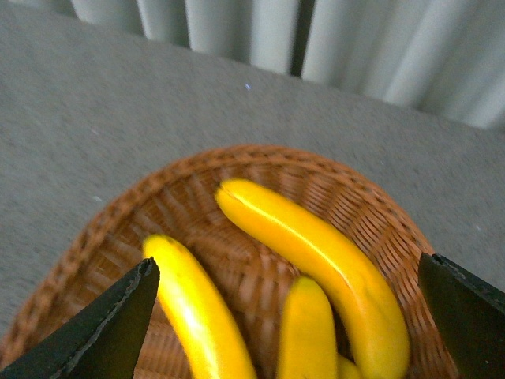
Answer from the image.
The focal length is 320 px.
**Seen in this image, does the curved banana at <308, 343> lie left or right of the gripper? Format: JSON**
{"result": "right"}

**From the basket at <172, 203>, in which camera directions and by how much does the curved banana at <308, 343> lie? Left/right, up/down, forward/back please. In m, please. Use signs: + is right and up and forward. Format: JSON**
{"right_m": 0.098, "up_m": -0.084, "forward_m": -0.061}

